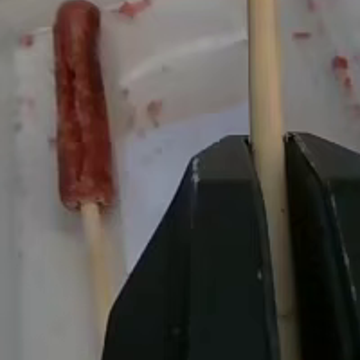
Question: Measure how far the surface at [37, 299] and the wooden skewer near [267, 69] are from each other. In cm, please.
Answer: The direct distance between the surface at [37, 299] and the wooden skewer near [267, 69] works out to 12.8 centimetres.

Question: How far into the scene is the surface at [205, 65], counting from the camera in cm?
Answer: The distance from the camera to the surface at [205, 65] comes out to 24.4 centimetres.

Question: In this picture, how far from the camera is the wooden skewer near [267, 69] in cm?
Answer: Measured from the camera, the wooden skewer near [267, 69] is 10.3 centimetres away.

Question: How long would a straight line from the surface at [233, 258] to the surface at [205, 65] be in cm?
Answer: The real-world distance between the surface at [233, 258] and the surface at [205, 65] is approximately 18.2 centimetres.

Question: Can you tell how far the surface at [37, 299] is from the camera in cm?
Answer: The surface at [37, 299] appears at a camera distance of 20.7 centimetres.

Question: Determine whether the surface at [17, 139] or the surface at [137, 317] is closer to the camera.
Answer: In the depth comparison of the surface at [17, 139] and the surface at [137, 317], the closer one is the surface at [137, 317].

